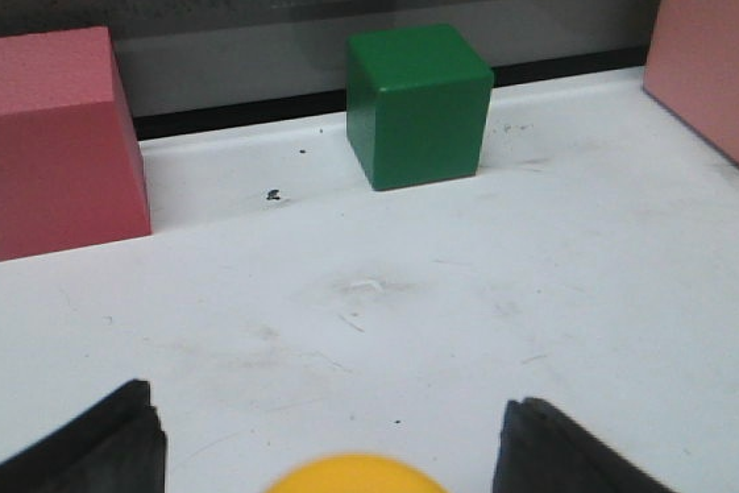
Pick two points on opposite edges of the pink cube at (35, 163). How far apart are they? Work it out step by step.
Physical span: about 8.3 cm
Opposite edges: (14, 37), (51, 251)
Span in the image = sqrt((51 - 14)^2 + (251 - 37)^2) = 217 px
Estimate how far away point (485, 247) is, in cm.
25.9
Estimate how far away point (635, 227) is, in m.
0.268
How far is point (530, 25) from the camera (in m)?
0.334
